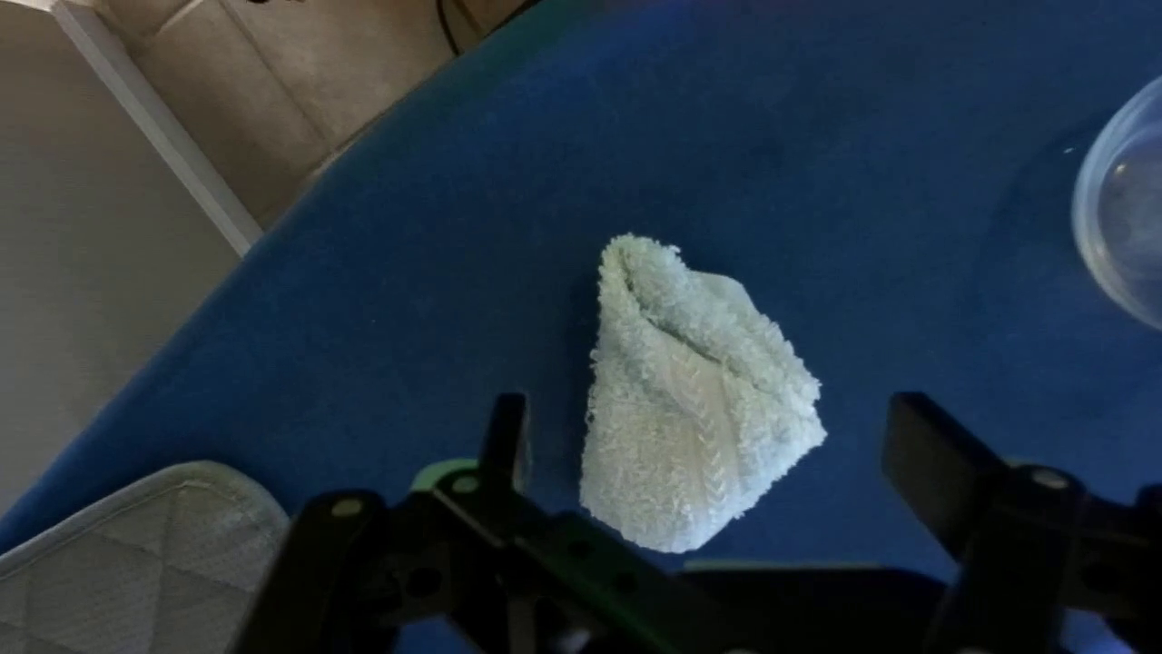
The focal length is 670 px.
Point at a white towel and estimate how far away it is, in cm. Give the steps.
Pixel: (689, 435)
Opposite edges: (695, 550), (717, 274)
Size in pixels = sqrt((717 - 695)^2 + (550 - 274)^2) = 277 px
Real size ≈ 9.5 cm
Distance from the camera = focal length * real size / size in pixels = 670 * 9.5 / 277 = 23.0 cm
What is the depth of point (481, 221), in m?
0.252
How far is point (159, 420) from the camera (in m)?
0.271
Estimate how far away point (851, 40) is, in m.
0.236
